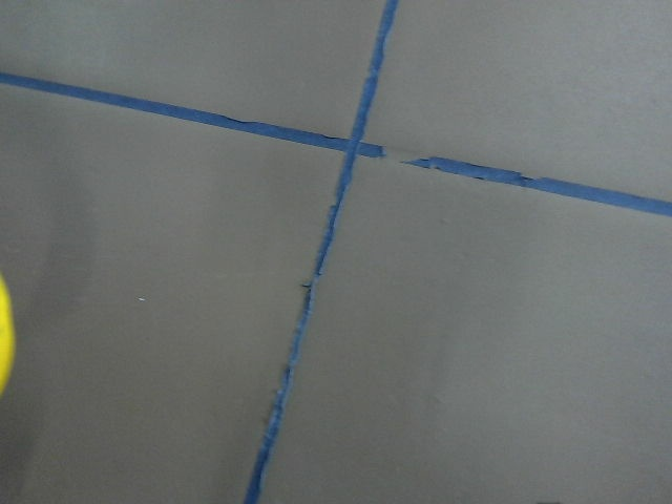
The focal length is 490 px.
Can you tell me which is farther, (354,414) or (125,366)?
(125,366)

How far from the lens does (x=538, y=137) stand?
35.1cm

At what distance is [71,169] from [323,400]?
0.287m

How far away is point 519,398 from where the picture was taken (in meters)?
0.328

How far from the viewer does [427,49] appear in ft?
1.232

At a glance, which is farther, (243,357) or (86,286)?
(86,286)

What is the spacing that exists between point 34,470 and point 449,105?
42.8 centimetres

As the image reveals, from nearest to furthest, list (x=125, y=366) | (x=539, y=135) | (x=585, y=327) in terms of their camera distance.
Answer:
(x=585, y=327) → (x=539, y=135) → (x=125, y=366)

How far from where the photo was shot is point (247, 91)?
1.300 feet

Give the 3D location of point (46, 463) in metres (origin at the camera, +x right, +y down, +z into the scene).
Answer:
(-0.227, 0.166, 0.377)

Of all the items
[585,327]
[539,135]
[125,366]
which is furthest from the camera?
[125,366]

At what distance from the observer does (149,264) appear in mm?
388

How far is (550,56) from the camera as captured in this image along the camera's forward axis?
1.176 ft

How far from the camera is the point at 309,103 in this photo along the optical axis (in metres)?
0.385

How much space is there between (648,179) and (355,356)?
9.38 inches

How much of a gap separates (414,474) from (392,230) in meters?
0.170

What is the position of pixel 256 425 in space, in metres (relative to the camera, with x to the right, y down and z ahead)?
(-0.059, 0.128, 0.354)

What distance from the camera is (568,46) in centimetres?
35.7

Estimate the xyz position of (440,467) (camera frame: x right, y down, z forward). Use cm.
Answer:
(7.0, 14.8, 33.0)

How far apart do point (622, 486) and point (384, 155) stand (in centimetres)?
27.4

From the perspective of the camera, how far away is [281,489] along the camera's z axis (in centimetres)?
34.5

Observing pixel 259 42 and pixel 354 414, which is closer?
pixel 354 414

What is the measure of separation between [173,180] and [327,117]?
5.30 inches
